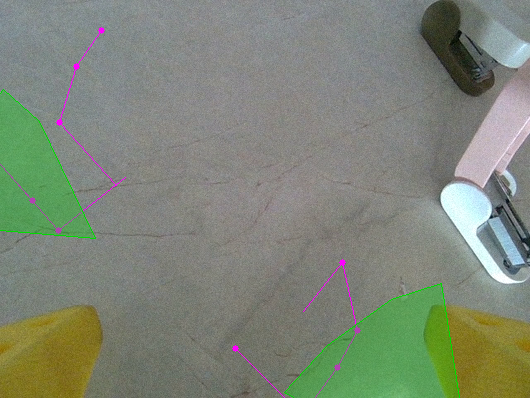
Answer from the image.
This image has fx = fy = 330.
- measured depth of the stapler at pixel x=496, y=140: 6 inches
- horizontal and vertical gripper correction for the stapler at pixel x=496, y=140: 4 inches to the right and 1 inch up
